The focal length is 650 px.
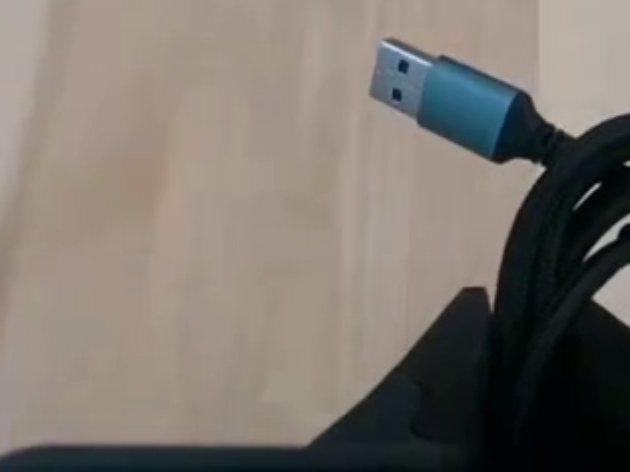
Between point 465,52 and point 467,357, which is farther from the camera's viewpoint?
point 465,52

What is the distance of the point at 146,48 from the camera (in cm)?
25.7

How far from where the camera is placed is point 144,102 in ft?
0.828

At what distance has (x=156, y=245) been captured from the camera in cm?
23.9

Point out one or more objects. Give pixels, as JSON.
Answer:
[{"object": "metallic blue plug", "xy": [445, 96]}]

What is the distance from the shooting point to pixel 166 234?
0.240 m

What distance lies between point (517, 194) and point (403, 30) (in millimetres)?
79

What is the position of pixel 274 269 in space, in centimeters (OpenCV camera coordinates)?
(-1.3, 1.2, 23.2)

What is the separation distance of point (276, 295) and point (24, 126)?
0.112 metres

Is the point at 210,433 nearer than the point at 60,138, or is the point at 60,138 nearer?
the point at 210,433

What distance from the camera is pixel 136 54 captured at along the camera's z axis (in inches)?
10.13

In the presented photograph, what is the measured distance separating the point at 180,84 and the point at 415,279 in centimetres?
11.5

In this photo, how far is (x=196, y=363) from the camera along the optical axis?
22.8cm

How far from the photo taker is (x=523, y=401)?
3.19 inches

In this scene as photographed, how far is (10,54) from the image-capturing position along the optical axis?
0.263 m

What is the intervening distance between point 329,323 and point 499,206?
7.3cm

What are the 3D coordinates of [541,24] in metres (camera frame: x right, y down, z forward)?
(0.089, -0.084, 0.240)
